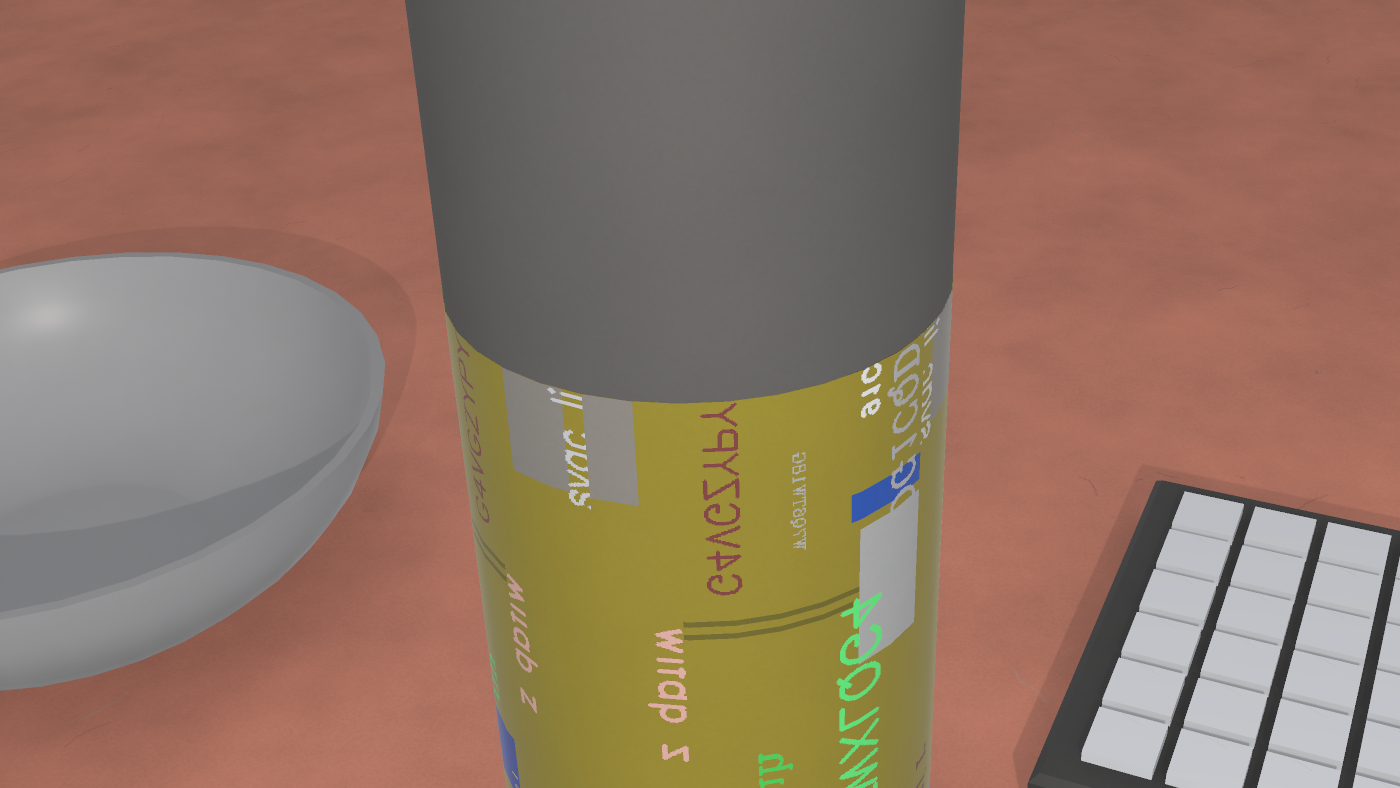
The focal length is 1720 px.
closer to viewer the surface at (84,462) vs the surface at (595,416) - The surface at (595,416)
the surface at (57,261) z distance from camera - 53.6 centimetres
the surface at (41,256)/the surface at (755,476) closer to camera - The surface at (755,476)
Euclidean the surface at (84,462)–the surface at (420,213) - 19.8 centimetres
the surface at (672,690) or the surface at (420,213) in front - The surface at (672,690)
